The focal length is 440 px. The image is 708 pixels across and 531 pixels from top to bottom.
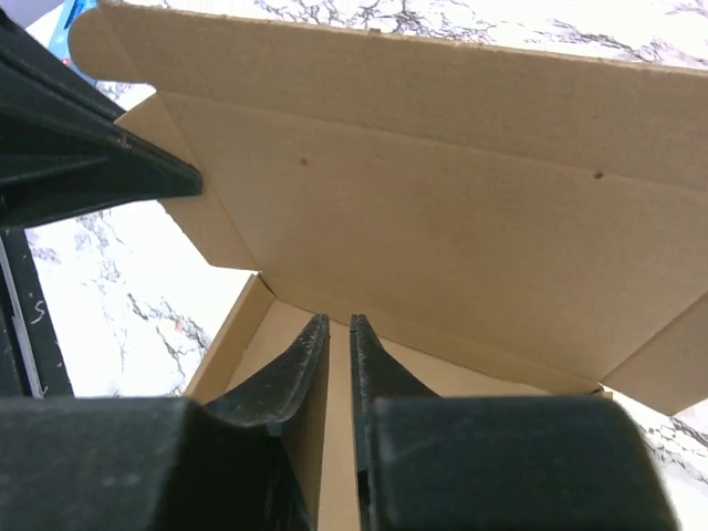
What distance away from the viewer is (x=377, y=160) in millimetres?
134

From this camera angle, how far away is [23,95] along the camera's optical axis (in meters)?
0.139

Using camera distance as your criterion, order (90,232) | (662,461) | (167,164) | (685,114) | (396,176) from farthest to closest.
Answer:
(90,232) > (662,461) > (167,164) > (396,176) > (685,114)

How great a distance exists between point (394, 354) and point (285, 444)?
20.4 cm

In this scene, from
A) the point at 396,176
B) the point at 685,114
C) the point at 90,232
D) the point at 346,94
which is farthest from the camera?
the point at 90,232

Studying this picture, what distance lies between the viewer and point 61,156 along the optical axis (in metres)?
0.160

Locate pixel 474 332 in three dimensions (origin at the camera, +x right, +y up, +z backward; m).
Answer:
(0.057, -0.032, -0.213)

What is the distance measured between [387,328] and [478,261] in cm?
10.7

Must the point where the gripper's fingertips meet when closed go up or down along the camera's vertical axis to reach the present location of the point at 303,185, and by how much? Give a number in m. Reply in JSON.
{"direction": "up", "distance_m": 0.050}

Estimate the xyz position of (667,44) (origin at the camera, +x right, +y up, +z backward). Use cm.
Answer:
(22.0, 15.8, -30.4)

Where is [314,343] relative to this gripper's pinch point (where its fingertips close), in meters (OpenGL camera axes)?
(-0.005, 0.000, 0.034)

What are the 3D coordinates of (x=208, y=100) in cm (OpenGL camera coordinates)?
(-4.9, 5.5, -14.2)

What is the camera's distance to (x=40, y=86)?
14.6 centimetres

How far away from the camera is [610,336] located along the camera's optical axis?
16.5 centimetres

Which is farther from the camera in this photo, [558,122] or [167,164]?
[167,164]

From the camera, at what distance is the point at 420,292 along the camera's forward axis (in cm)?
19.9

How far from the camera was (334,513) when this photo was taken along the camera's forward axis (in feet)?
0.792

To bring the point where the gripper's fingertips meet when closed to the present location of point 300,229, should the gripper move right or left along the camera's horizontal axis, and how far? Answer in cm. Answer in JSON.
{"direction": "left", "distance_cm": 1.9}

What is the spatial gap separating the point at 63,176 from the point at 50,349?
22.7 centimetres

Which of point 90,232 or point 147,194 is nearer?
point 147,194

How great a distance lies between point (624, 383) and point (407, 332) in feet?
0.351

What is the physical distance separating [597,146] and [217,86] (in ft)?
0.357

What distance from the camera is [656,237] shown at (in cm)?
11.5

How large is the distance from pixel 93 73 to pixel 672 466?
306 mm

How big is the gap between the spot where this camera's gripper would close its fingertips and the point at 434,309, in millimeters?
73

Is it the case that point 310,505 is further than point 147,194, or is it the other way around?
point 147,194

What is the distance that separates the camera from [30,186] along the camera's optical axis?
0.555 feet
